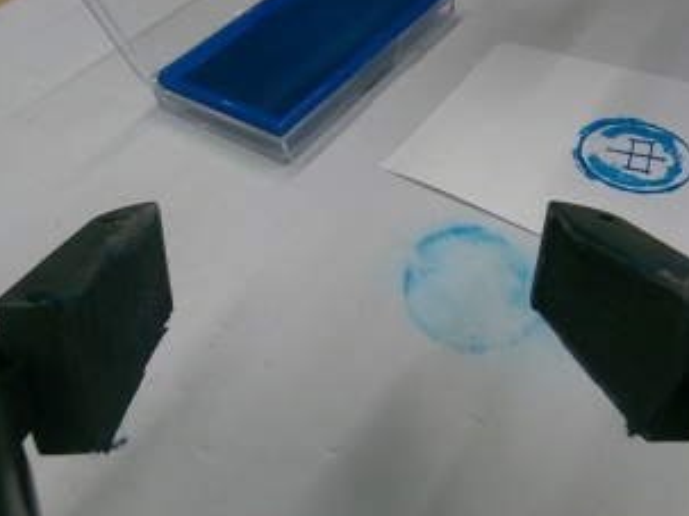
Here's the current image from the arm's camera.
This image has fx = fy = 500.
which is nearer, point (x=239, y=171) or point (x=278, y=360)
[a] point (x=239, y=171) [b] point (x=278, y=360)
b
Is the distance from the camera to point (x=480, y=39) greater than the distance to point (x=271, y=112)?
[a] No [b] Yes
b
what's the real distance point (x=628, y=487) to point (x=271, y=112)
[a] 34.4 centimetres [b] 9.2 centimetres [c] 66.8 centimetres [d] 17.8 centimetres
d
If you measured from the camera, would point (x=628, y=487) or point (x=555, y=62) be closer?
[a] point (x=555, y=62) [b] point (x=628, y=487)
b
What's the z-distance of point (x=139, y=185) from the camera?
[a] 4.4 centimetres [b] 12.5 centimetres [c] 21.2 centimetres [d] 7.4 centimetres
c
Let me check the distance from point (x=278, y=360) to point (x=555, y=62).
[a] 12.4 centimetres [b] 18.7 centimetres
b
